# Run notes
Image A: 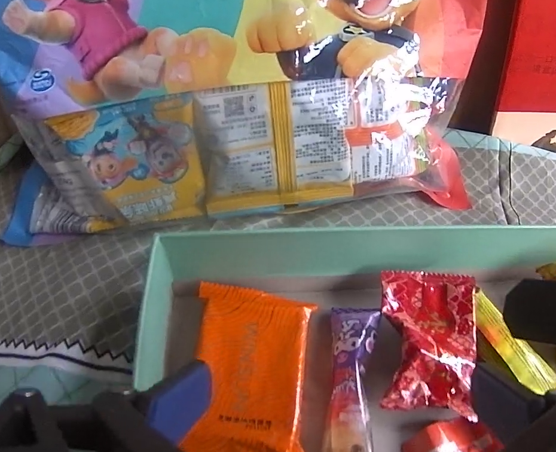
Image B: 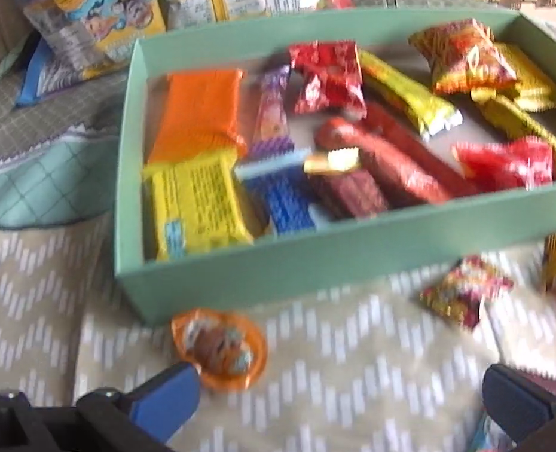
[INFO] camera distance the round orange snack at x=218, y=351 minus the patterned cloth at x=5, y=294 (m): -0.051
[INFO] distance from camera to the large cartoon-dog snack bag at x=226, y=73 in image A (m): 0.255
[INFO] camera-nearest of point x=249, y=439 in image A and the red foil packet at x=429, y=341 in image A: point x=249, y=439 in image A
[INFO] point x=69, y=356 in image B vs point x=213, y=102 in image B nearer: point x=69, y=356 in image B
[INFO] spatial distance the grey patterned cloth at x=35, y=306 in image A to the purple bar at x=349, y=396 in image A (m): 0.215
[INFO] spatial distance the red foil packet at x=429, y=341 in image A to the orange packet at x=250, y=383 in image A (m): 0.099
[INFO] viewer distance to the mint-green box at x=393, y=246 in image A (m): 0.256
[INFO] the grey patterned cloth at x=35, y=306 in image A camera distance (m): 0.271
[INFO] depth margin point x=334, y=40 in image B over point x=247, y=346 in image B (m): 0.166
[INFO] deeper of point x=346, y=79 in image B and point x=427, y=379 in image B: point x=346, y=79 in image B
